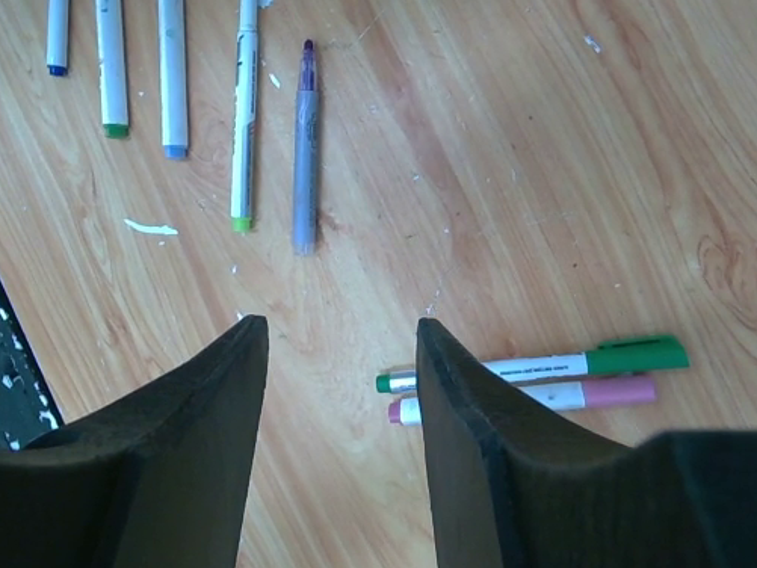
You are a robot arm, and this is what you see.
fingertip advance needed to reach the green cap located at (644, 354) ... 0.052 m.
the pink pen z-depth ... 0.263 m.
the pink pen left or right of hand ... Right.
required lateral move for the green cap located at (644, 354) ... Right.
